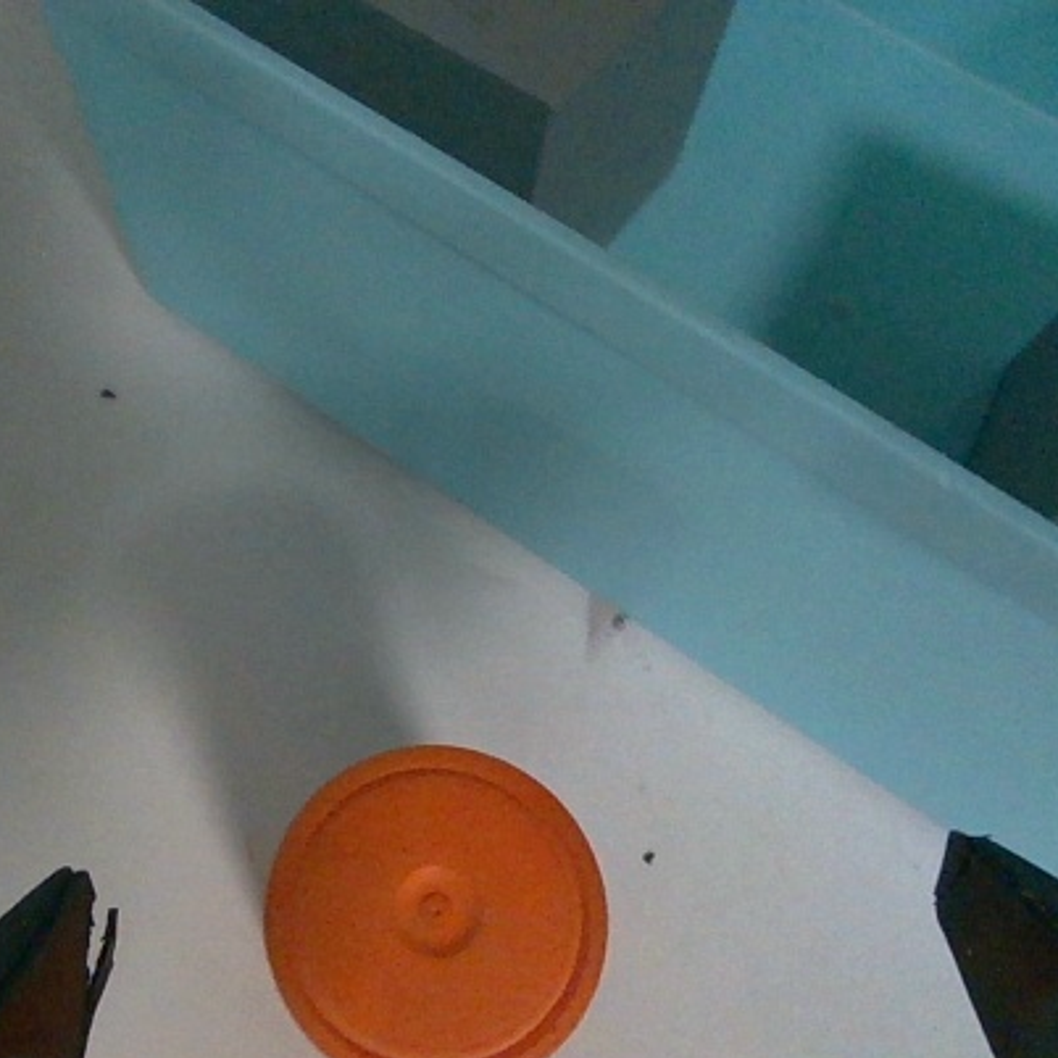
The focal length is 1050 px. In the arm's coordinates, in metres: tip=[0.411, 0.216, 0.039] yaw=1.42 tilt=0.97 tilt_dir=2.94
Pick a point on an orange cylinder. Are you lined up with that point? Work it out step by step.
Orange cylinder: at (440, 917)
Where the gripper would land if lowered straight down: (425, 947)
Error right in the picture ≈ 0.003 m
Error up in the picture ≈ 0.003 m
Picture right, in the arm's axes = (cos(yaw), sin(yaw)) = (cos(1.42), sin(1.42)) = (0.150, 0.989)
Picture up, in the arm's axes = (-sin(yaw), cos(yaw)) = (-0.989, 0.150)
Move = error right · picture right + error up · picture up = 0.003 · (0.150, 0.989) + 0.003 · (-0.989, 0.150) = (-0.003, 0.003) m
Goal = tip + move = (0.411, 0.216) + (-0.003, 0.003) = (0.408, 0.219) m
Length of the move = √((-0.003)² + 0.003²) = 0.004 m
Lined up (within 0.02 m)? 0.004 < 0.02, so yes
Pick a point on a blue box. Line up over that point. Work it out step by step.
Blue box: at (680, 503)
Where the gripper would land if lowered straight down: (425, 947)
Error right in the picture ≈ 0.050 m
Error up in the picture ≈ 0.083 m
Picture right, in the arm's axes = (cos(yaw), sin(yaw)) = (cos(1.42), sin(1.42)) = (0.150, 0.989)
Picture up, in the arm's axes = (-sin(yaw), cos(yaw)) = (-0.989, 0.150)
Move = error right · picture right + error up · picture up = 0.050 · (0.150, 0.989) + 0.083 · (-0.989, 0.150) = (-0.075, 0.062) m
Goal = tip + move = (0.411, 0.216) + (-0.075, 0.062) = (0.336, 0.278) m
Length of the move = √((-0.075)² + 0.062²) = 0.097 m
Lined up already (within 0.02 m)? 0.097 ≥ 0.02, so no
